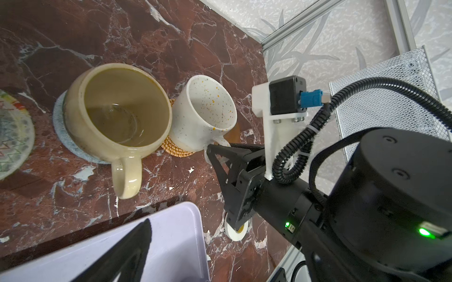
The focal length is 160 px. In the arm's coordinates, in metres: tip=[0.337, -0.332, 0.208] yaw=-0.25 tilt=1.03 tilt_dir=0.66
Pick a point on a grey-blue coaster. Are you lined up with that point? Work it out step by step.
Grey-blue coaster: pixel (58, 127)
Where the gripper would land if it went straight down: (123, 208)
Error right in the picture ≈ -0.084 m
Error up in the picture ≈ 0.089 m
Picture right, in the arm's axes = (cos(yaw), sin(yaw)) = (cos(-0.25), sin(-0.25)) = (0.969, -0.247)
Picture up, in the arm's axes = (-sin(yaw), cos(yaw)) = (0.247, 0.969)
Move = error right × picture right + error up × picture up = -0.084 × (0.969, -0.247) + 0.089 × (0.247, 0.969) = (-0.059, 0.107) m
Goal = tip + move = (0.337, -0.332) + (-0.059, 0.107) = (0.278, -0.225) m
Length of the move = √((-0.059)² + 0.107²) = 0.122 m
Lined up (within 0.02 m)? 0.122 ≥ 0.02, so no
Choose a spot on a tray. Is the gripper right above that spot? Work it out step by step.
Tray: pixel (176, 234)
Where the gripper would land if it went straight down: (123, 208)
Error right in the picture ≈ 0.084 m
Error up in the picture ≈ -0.045 m
Picture right, in the arm's axes = (cos(yaw), sin(yaw)) = (cos(-0.25), sin(-0.25)) = (0.969, -0.247)
Picture up, in the arm's axes = (-sin(yaw), cos(yaw)) = (0.247, 0.969)
Move = error right × picture right + error up × picture up = 0.084 × (0.969, -0.247) + (-0.045) × (0.247, 0.969) = (0.070, -0.064) m
Goal = tip + move = (0.337, -0.332) + (0.070, -0.064) = (0.407, -0.396) m
Length of the move = √(0.070² + (-0.064)²) = 0.095 m
Lined up (within 0.02 m)? 0.095 ≥ 0.02, so no
